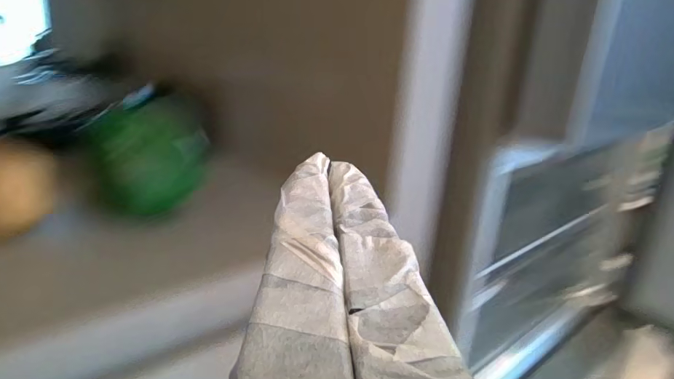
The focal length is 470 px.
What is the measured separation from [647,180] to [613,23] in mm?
586

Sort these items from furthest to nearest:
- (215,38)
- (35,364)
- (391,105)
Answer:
(215,38) → (391,105) → (35,364)

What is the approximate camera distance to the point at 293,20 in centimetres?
41.7

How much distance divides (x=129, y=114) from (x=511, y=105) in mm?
299

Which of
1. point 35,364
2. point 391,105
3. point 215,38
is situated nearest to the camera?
point 35,364

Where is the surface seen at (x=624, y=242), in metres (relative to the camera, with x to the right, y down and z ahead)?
(0.519, 0.098, 0.913)

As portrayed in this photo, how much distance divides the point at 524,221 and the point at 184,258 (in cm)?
42.8

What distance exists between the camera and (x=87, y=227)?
32.9 centimetres

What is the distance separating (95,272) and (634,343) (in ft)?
2.829

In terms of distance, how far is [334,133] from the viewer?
0.412 metres

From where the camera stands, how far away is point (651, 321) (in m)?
0.880

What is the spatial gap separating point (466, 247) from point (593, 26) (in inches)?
8.24

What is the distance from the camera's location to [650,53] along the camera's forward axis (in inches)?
17.75

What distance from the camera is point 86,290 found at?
0.250 m

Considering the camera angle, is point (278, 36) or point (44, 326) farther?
point (278, 36)

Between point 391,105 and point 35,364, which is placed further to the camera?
point 391,105

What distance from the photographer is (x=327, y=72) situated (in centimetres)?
40.0

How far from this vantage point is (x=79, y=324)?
222mm

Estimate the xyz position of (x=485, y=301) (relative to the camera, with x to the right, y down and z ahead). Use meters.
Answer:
(0.172, 0.131, 0.568)

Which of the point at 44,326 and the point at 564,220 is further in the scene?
the point at 564,220

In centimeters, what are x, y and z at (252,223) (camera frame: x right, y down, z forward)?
(-6.4, 2.6, 35.2)

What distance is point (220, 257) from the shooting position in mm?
296

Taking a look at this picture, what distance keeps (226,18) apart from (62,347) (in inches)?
14.72
